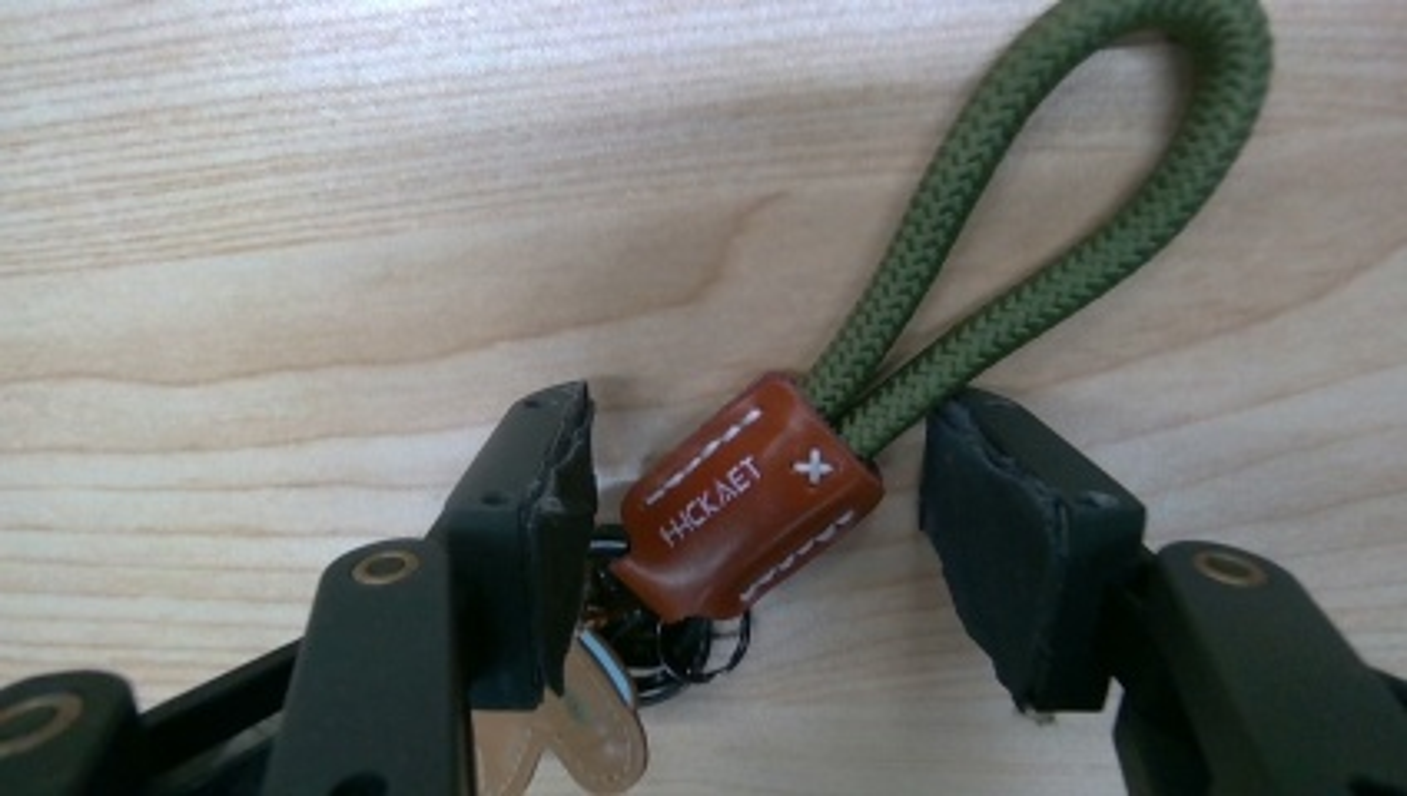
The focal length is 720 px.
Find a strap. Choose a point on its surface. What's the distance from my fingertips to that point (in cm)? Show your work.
Where the fingertips would meet: pixel (759, 439), depth ≈ 11.2 cm
Strap: pixel (837, 376), depth ≈ 9.6 cm
Forward = object depth − fingertip depth = 9.6 − 11.2 = -1.6 cm
Right of the fingertips ≈ 0.9 cm
Down from the fingertips ≈ -0.9 cm
Straight-line distance = √(forward² + right² + down²) = √((-1.6)² + 0.9² + (-0.9)²) = 2.0 cm
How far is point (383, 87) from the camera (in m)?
0.10
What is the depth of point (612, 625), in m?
0.10
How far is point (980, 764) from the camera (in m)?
0.12
